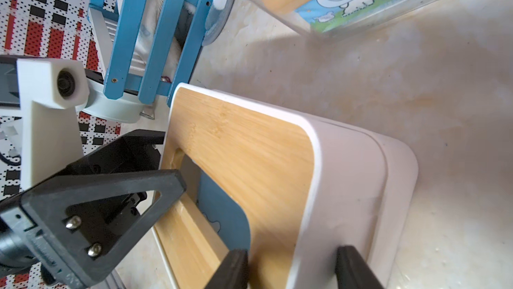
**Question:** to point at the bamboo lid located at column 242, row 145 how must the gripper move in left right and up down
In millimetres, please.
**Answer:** It needs 23 mm left and 33 mm up.

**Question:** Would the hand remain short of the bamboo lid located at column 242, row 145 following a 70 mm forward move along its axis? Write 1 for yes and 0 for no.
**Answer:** 0

